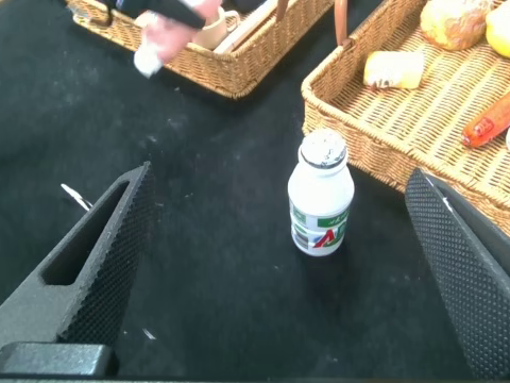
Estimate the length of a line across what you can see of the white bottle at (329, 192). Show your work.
Real span: about 4.9 cm
Opposite edges: (288, 192), (353, 192)
Apparent span = 353 - 288 = 65 px
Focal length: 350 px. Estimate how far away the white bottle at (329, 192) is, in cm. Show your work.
Depth = focal length * real span / apparent span = 350 * 4.9 / 65 = 26.4 cm
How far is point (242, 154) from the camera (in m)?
0.415
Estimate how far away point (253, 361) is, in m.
0.304
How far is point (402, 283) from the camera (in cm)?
31.7
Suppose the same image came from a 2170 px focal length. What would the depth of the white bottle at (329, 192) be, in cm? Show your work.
Depth = focal length * real span / apparent span = 2170 * 4.9 / 65 = 163.6 cm
